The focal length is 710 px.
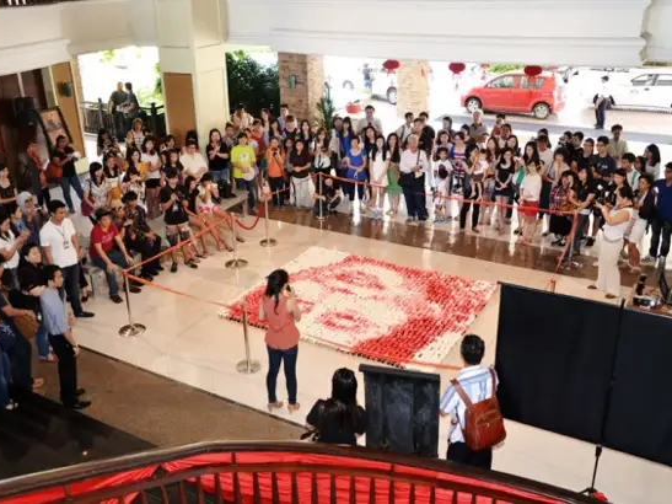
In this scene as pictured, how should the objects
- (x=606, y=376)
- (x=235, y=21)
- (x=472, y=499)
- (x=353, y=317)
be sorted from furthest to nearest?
(x=235, y=21) → (x=353, y=317) → (x=606, y=376) → (x=472, y=499)

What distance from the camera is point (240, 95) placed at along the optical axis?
16672mm

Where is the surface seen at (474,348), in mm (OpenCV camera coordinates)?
(980, 681, 5046)

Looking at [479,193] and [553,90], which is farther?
[553,90]

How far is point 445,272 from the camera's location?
1010 centimetres

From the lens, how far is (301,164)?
471 inches

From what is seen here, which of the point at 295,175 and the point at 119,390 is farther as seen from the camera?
the point at 295,175

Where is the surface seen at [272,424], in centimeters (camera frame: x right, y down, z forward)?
(-64, 173, 713)

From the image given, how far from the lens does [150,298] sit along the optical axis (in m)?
9.77

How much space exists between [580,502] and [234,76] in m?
14.4

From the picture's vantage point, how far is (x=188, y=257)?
34.9ft

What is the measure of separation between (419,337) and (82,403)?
384 cm

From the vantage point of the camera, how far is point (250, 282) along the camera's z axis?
10069 mm

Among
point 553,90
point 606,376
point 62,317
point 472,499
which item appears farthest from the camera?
point 553,90

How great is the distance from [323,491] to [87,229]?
878 centimetres

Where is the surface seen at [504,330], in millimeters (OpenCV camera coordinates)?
(1261, 585, 5359)

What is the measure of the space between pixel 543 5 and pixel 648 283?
4.14 m

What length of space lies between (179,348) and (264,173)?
4.86 m

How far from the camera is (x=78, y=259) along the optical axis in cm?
871

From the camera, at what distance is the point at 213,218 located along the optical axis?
1100cm

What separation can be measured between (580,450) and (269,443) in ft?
12.8

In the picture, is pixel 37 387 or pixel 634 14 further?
pixel 634 14

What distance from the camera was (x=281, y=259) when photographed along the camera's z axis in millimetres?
10692
